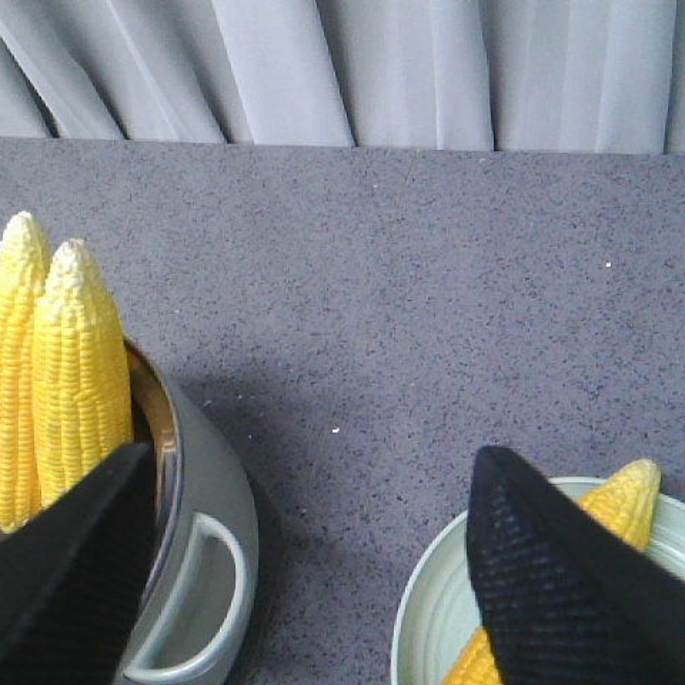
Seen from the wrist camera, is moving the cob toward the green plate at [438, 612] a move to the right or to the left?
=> right
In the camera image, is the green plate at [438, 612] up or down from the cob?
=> down
